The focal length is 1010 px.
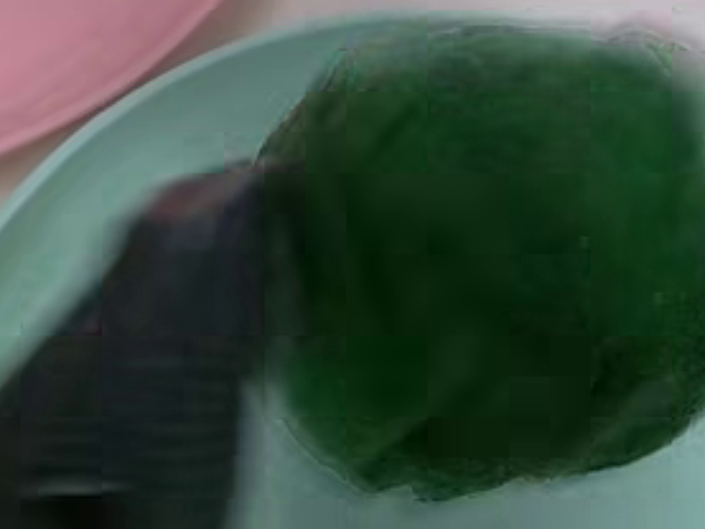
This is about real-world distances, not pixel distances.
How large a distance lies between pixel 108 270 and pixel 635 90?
0.051m

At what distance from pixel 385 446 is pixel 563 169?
3.1cm

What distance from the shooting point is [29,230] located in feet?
0.546

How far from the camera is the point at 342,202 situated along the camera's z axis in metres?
0.094

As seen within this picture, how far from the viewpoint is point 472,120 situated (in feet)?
0.298

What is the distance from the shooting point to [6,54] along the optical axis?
190 millimetres

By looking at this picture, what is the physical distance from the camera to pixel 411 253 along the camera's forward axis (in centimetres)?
9.1

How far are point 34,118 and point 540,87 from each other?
0.117m

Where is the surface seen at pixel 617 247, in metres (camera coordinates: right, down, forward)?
(0.023, -0.001, 0.086)

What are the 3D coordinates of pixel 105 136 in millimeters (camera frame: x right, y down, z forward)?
(-42, -22, 173)

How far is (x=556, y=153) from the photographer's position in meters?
0.088

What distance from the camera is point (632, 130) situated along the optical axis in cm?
9.0

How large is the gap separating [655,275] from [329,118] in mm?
34

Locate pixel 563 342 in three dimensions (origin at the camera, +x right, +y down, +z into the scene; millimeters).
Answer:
(18, 7, 88)

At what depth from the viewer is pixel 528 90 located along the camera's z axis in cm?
9.3

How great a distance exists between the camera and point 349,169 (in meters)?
0.094

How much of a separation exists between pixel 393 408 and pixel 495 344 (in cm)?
1.2
